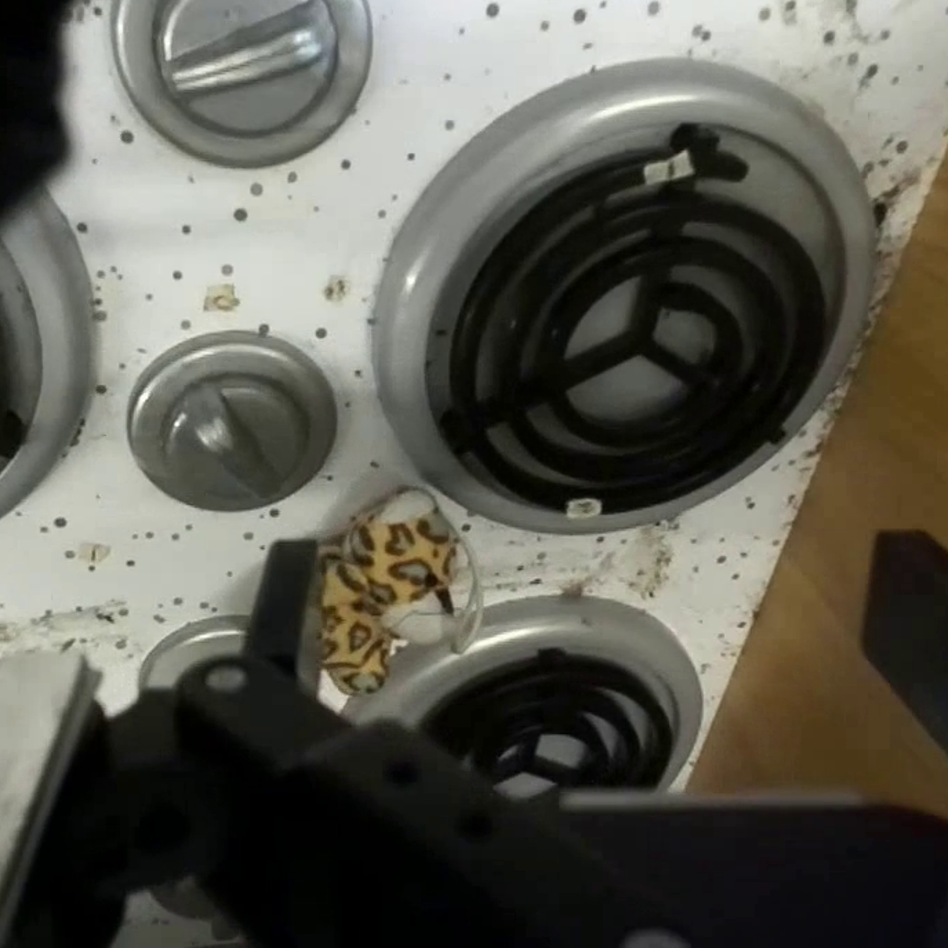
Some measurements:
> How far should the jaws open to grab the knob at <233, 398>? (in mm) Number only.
51
